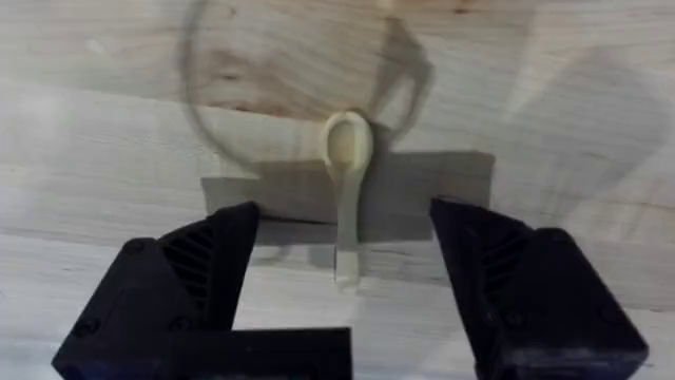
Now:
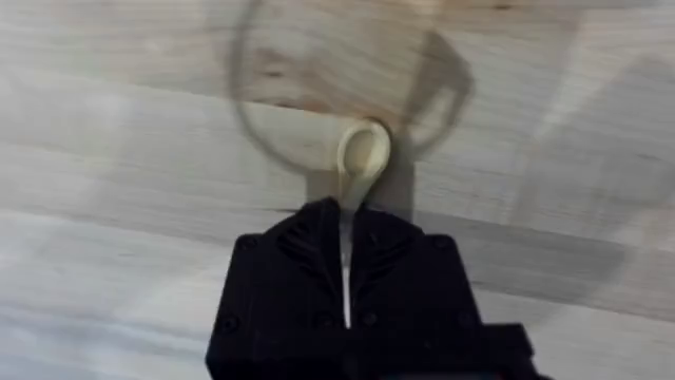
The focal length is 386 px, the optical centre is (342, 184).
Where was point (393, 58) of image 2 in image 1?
[354, 61]
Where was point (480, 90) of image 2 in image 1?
[439, 92]
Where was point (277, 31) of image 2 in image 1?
[233, 31]
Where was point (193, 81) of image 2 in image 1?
[142, 84]
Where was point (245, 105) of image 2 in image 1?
[200, 108]
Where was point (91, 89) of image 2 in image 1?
[24, 92]
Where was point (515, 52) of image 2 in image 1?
[471, 55]
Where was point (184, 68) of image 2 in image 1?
[131, 69]
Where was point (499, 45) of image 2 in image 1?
[456, 49]
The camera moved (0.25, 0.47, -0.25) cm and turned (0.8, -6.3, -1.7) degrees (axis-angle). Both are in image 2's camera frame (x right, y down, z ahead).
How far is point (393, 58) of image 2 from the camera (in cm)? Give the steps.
In image 1: (354, 61)
Lens distortion: small
Without the rotation = (354, 61) rotated by (-0.8, 6.3, 1.7) degrees = (400, 67)
Shift in y = 67 - 58 = 9 px, too small to triangulate
Depth by eye ≈ 17.4 cm
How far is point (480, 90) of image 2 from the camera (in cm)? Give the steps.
In image 1: (439, 92)
Lens distortion: small
Without the rotation = (439, 92) rotated by (-0.8, 6.3, 1.7) degrees = (488, 98)
Shift in x = 488 - 480 = 8 px, too small to triangulate
Depth by eye ≈ 17.6 cm
